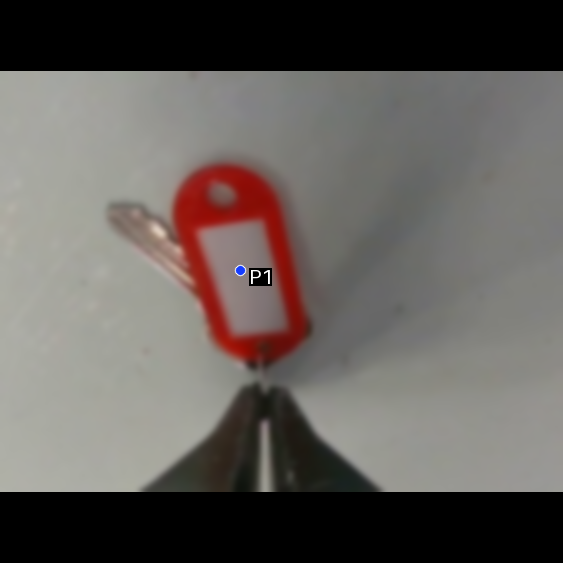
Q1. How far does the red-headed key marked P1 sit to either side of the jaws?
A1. Compared with the fingertips, the red-headed key marked P1 sits off to the side by 5 millimetres left.

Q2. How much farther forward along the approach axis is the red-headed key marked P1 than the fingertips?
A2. In the pointing direction, the distance still to close between the jaws and the red-headed key marked P1 is 9 millimetres.

